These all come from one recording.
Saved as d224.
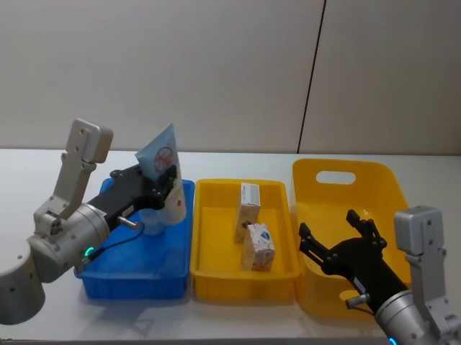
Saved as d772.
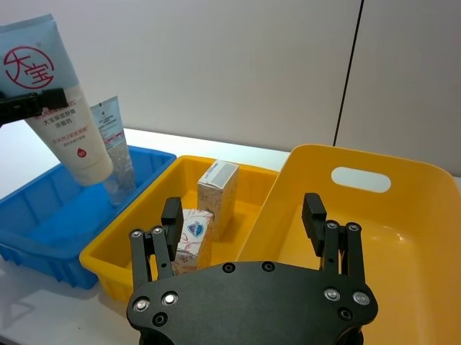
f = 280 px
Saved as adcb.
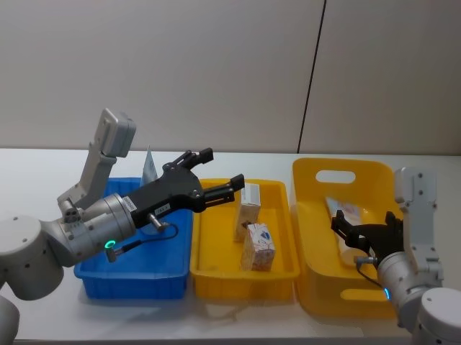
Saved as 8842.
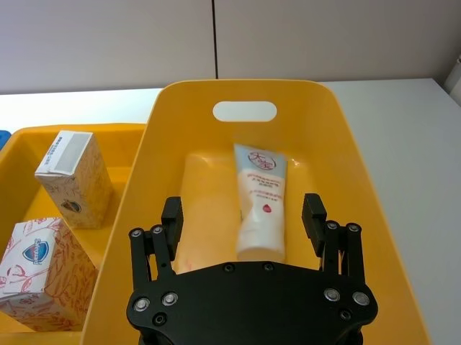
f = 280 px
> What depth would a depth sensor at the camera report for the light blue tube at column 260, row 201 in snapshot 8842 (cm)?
32.4 cm.
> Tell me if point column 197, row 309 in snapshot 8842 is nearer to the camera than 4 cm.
No.
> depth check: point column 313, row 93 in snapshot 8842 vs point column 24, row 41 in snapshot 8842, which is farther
Point column 24, row 41 in snapshot 8842.
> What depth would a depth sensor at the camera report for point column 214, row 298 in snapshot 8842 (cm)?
10.7 cm.
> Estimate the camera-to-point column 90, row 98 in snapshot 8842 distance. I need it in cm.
51.2 cm.
